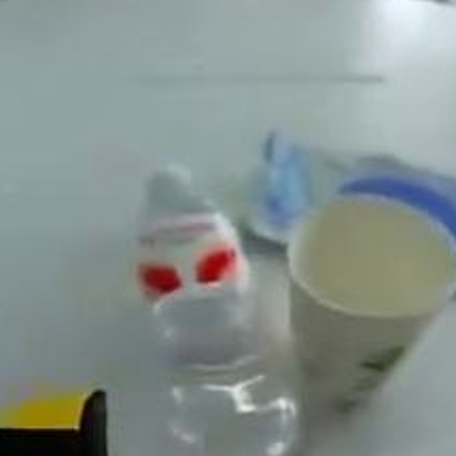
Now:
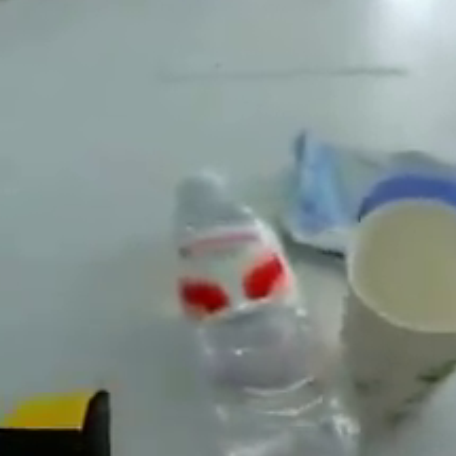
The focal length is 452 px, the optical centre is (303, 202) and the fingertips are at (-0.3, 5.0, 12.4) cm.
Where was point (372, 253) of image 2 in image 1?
[315, 243]
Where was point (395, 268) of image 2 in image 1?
[338, 258]
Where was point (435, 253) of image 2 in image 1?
[378, 246]
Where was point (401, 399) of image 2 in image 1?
[350, 386]
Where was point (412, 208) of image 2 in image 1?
[358, 203]
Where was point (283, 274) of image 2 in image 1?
[235, 262]
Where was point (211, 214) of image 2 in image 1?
[177, 206]
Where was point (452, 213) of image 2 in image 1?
[399, 209]
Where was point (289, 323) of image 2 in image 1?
[240, 309]
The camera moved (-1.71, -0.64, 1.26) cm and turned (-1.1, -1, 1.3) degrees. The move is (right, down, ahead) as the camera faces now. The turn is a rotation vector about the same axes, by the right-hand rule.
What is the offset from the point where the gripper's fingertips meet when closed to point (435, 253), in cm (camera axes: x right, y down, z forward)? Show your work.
Match in image 1: (378, 246)
Lens distortion: too large to triangulate
Estimated depth ≈ 18.8 cm
Right of the camera ≈ 5.7 cm
Down from the camera ≈ 2.2 cm
Offset = (right, down, depth) − fingertips = (5.7, 2.2, 18.8) − (-0.3, 5.0, 12.4) = (6.0, -2.8, 6.4) cm
Would closing now pinch that exact spot? no
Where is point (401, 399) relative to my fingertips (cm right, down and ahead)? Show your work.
Match in image 1: (350, 386)
Lens distortion: too large to triangulate
Estimated depth ≈ 18.0 cm
Right of the camera ≈ 4.3 cm
Down from the camera ≈ 8.6 cm
Offset = (right, down, depth) − fingertips = (4.3, 8.6, 18.0) − (-0.3, 5.0, 12.4) = (4.6, 3.6, 5.6) cm
Would closing now pinch that exact spot? no
